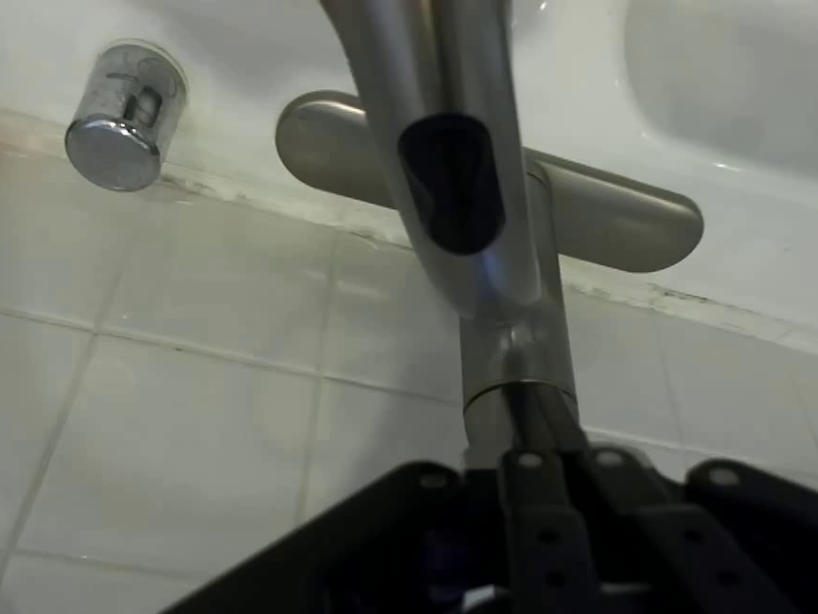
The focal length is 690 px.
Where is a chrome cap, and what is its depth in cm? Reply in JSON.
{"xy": [126, 115], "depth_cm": 30.4}
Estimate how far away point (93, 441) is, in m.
0.302
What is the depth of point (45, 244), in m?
0.350
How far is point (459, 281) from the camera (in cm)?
18.5
